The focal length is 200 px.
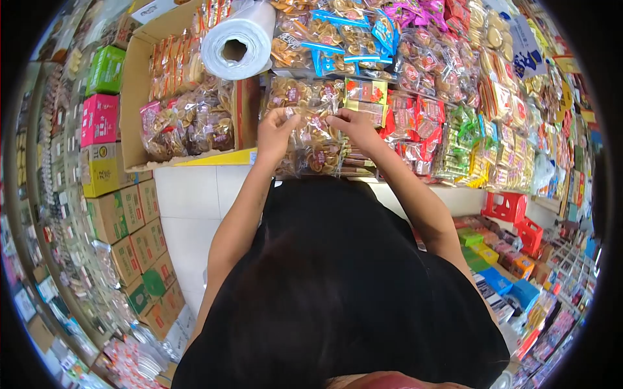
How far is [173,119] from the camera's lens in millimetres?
407

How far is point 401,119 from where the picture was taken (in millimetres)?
409

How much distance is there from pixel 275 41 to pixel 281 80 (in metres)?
0.101

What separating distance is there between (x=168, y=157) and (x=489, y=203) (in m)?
2.445

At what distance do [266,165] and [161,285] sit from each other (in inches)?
70.14

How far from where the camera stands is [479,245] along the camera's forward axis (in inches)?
39.65

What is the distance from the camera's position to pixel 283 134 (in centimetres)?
34.6

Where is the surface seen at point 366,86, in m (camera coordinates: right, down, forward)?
(0.146, -0.260, 0.389)

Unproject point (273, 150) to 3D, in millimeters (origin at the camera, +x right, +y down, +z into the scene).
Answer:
(-52, -87, 342)

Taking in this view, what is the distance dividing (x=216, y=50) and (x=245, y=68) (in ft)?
0.155

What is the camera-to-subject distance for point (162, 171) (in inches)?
52.46

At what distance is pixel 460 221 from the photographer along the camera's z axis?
1366mm

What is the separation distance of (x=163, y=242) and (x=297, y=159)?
1.663 metres

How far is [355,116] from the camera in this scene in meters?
0.352

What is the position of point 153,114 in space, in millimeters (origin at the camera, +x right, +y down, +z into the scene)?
(-448, -254, 426)

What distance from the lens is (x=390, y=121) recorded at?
42.5 cm

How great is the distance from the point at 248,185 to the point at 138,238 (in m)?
1.430

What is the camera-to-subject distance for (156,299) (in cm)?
123.4
